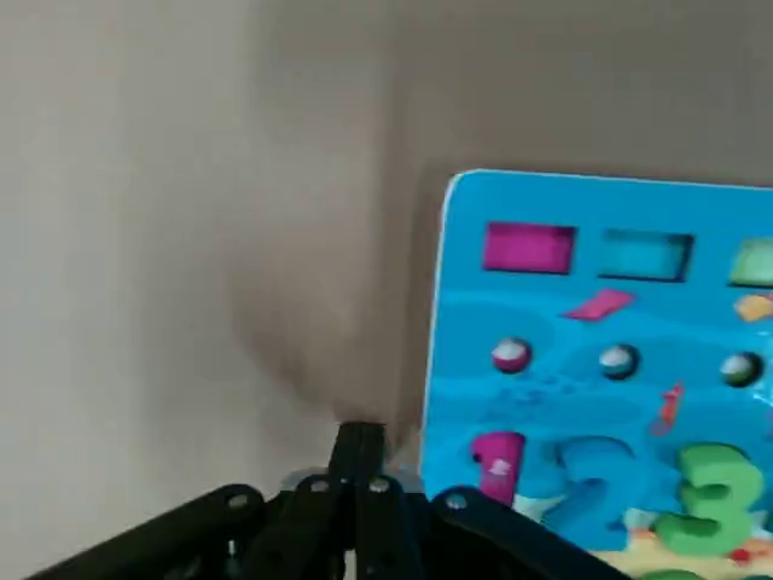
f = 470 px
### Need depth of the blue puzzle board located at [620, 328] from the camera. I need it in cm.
13.8 centimeters

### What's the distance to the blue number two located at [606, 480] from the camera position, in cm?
14.8 centimeters

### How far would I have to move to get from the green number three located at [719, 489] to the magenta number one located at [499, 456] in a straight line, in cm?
7.1 centimeters

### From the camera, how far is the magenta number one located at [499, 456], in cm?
15.4 centimeters

